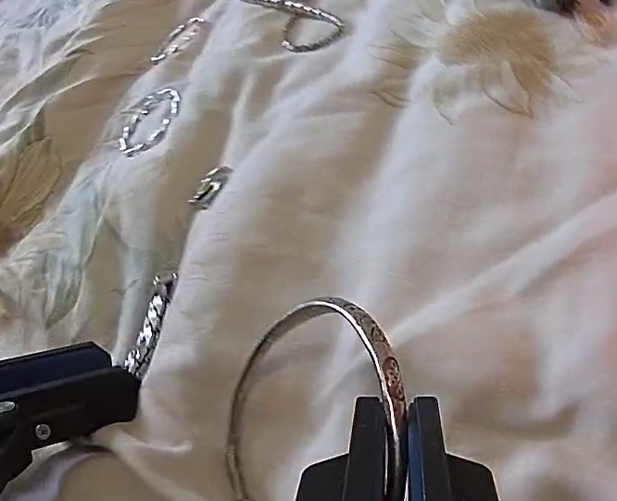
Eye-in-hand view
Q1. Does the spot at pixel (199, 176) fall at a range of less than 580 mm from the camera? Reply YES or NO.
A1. YES

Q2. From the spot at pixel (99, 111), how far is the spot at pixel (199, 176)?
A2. roughly 115 mm

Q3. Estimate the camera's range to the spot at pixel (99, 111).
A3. It's 304 mm away.

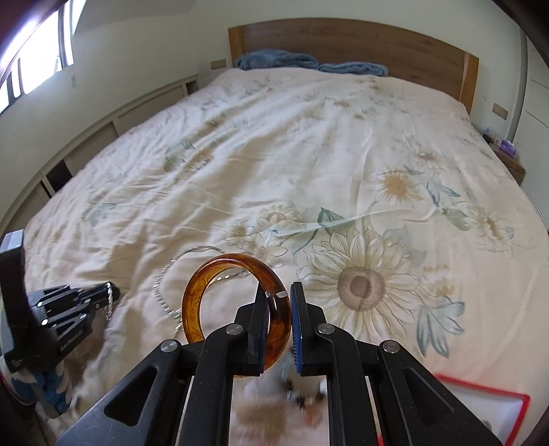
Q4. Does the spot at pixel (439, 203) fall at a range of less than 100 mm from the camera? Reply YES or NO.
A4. NO

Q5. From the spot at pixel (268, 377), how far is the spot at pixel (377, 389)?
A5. roughly 117 mm

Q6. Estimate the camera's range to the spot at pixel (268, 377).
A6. It's 146 mm away.

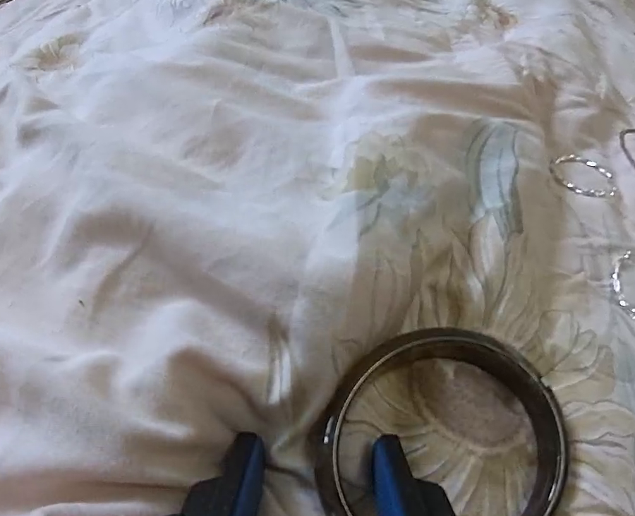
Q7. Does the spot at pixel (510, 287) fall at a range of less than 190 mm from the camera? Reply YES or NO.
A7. YES

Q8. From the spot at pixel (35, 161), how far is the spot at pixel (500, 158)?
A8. roughly 194 mm

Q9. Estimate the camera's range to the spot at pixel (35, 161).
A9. It's 155 mm away.

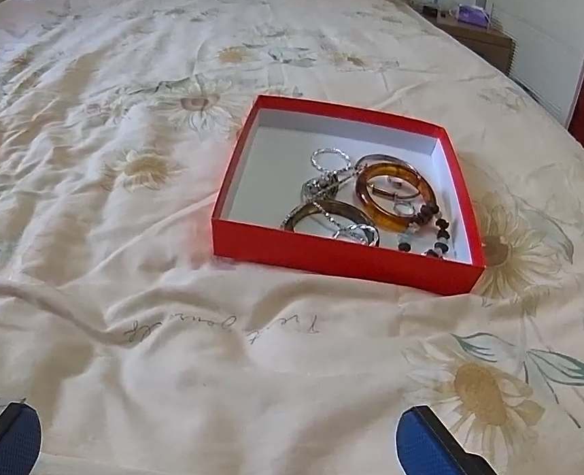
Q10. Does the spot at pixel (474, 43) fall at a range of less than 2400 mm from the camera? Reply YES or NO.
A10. YES

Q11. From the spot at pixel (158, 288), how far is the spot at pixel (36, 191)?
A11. roughly 208 mm

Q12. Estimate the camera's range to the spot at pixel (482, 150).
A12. It's 446 mm away.

